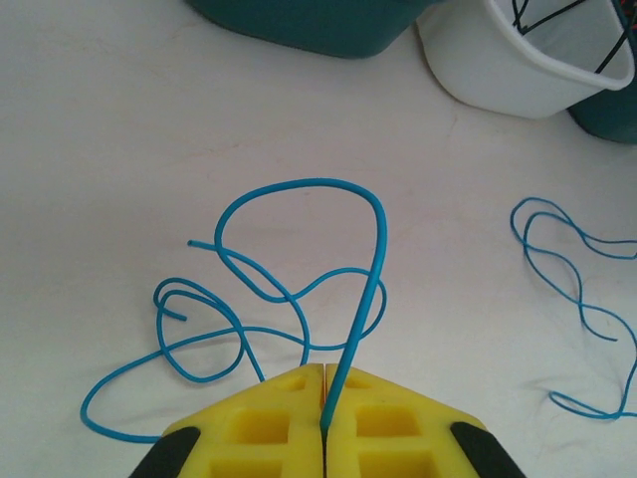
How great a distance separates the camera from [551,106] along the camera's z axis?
288 millimetres

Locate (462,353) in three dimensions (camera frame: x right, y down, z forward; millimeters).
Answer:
(79, 63, 215)

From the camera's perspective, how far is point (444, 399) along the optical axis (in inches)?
7.88

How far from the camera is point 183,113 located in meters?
0.184

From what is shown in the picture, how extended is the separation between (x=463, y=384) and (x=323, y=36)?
20.4 cm

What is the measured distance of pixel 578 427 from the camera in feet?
0.778

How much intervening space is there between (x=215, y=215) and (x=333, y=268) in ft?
0.205

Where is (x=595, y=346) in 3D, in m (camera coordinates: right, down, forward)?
(0.192, 0.075, 0.269)

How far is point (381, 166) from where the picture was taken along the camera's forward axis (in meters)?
0.231

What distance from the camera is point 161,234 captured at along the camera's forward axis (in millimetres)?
163

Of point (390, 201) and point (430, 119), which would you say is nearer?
point (390, 201)

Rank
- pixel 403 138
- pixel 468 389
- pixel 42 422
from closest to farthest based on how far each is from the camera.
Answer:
pixel 42 422, pixel 468 389, pixel 403 138

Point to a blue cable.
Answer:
(309, 182)

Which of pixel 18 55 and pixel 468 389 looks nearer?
pixel 18 55

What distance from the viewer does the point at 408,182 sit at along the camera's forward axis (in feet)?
0.776

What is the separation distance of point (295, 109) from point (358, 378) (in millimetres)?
169

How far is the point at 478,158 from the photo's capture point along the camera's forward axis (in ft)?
0.899

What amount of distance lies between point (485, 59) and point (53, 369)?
0.273m
